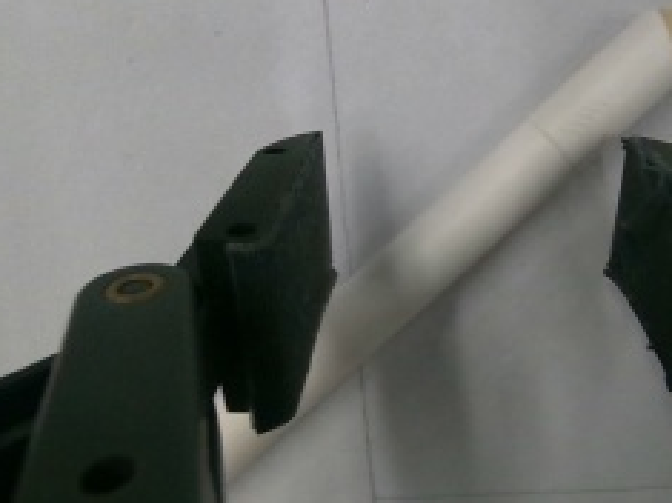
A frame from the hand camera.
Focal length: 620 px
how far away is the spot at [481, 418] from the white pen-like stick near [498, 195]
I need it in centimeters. Looks like 4.2 cm.
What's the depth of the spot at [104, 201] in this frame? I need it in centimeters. About 12.8 cm from the camera.
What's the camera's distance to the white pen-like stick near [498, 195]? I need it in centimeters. It's roughly 10.2 cm from the lens.
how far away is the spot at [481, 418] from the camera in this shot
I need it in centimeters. It's about 11.2 cm away.
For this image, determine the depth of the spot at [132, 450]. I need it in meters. It's about 0.058 m away.
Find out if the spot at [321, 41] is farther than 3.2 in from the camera yes
